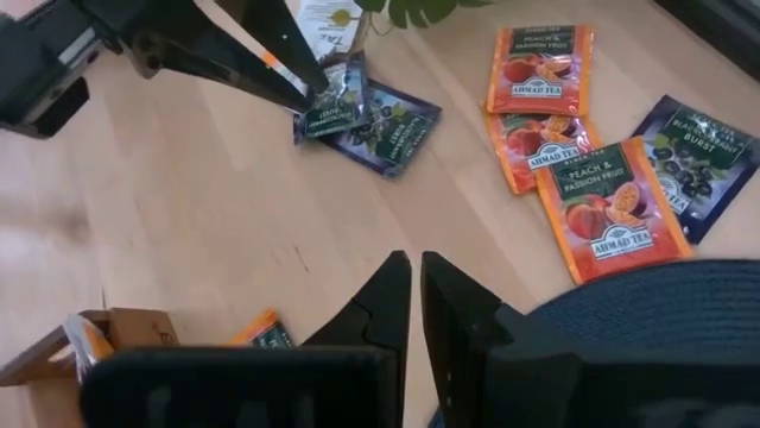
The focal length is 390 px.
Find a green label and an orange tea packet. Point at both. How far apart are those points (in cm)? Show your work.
Green label: pixel (550, 41), depth ≈ 27.8 cm
Orange tea packet: pixel (537, 140), depth ≈ 25.9 cm
Gap in the image plane ≈ 7.9 cm
Depth gap = 27.8 − 25.9 = 1.9 cm
Distance = √(gap in the image plane² + depth gap²) = √(7.9² + 1.9²) = 8.1 cm
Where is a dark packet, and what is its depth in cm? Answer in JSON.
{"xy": [697, 148], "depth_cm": 23.3}
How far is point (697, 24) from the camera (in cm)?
25.5
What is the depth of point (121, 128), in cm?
36.6
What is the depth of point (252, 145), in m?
0.32
